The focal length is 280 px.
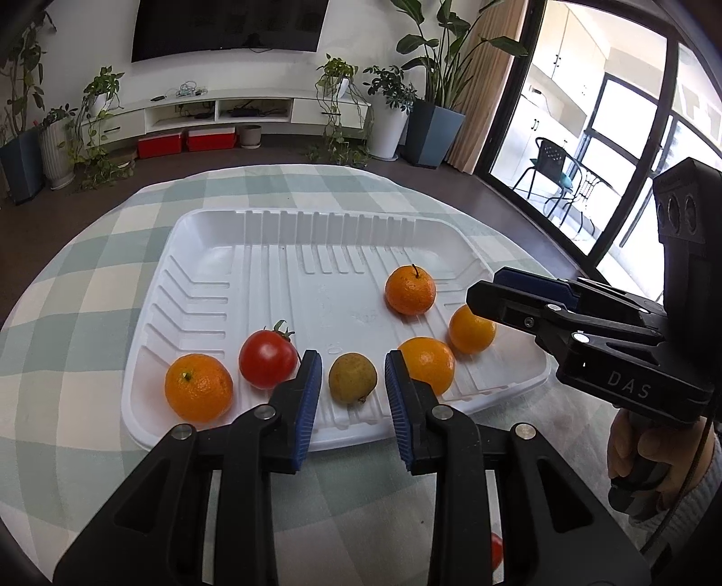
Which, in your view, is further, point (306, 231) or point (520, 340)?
point (306, 231)

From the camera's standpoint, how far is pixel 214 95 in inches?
53.99

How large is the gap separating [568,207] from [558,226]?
0.47m

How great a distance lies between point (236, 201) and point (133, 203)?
0.15 metres

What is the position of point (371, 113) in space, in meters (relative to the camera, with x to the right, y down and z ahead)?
(0.143, -1.316, 1.764)

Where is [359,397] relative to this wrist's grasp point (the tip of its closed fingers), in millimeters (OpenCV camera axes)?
(4, 26, 23)

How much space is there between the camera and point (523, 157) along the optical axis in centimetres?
222.1

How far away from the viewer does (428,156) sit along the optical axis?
2.02 m

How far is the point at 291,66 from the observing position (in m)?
1.49

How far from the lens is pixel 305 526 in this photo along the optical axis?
10.5 cm

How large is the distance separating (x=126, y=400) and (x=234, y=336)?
0.09 meters

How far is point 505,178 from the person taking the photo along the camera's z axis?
7.784 feet

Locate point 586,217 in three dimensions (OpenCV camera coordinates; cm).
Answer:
(232.5, -73.4, 197.7)

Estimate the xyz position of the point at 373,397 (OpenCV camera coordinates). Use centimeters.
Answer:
(1.4, 6.8, 16.9)

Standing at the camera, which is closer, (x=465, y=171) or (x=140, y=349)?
(x=140, y=349)

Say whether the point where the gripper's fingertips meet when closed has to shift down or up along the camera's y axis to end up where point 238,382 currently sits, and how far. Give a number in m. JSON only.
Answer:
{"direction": "down", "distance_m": 0.022}

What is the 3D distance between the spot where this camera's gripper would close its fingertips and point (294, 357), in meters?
0.04

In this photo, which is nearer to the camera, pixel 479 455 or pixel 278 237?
pixel 479 455

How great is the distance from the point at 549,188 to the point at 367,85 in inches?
77.05

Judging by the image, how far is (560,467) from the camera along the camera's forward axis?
4.7 centimetres

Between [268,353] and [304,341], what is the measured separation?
0.159 feet

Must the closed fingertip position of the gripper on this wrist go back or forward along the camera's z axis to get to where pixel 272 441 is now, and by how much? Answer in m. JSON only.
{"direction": "back", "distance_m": 0.061}

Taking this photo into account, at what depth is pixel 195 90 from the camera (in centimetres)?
134.7

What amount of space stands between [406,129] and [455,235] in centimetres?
216.0

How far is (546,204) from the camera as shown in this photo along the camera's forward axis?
2.21m

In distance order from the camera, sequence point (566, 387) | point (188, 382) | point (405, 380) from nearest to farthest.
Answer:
point (405, 380)
point (188, 382)
point (566, 387)

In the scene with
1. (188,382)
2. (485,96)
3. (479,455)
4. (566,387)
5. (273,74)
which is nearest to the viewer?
(479,455)
